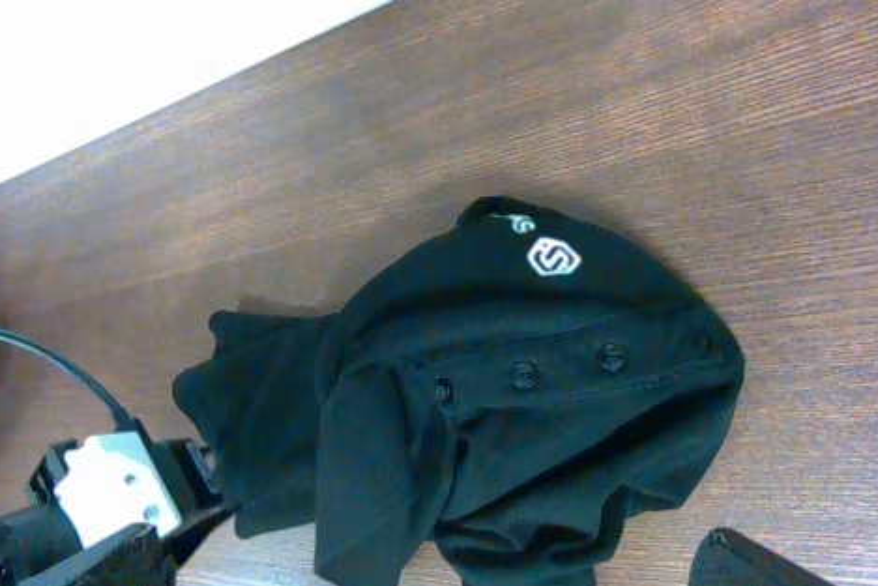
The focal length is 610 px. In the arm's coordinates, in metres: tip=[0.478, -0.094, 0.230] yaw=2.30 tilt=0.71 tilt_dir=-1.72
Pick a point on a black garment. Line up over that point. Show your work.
Black garment: at (491, 412)
Going straight down, the gripper lands at: (646, 453)
Gap right in the image ≈ -0.064 m
Gap up in the image ≈ 0.017 m
Image right, in the arm's axes = (cos(yaw), sin(yaw)) = (cos(2.30), sin(2.30)) = (-0.666, 0.746)
Image up, in the arm's axes = (-sin(yaw), cos(yaw)) = (-0.746, -0.666)
Move = gap right × image right + gap up × image up = -0.064 × (-0.666, 0.746) + 0.017 × (-0.746, -0.666) = (0.030, -0.059) m
Goal = tip + move = (0.478, -0.094) + (0.030, -0.059) = (0.508, -0.153) m
Distance to move = √(0.030² + (-0.059)²) = 0.066 m
Lined up to begin with (within 0.02 m)? 0.066 ≥ 0.02, so no
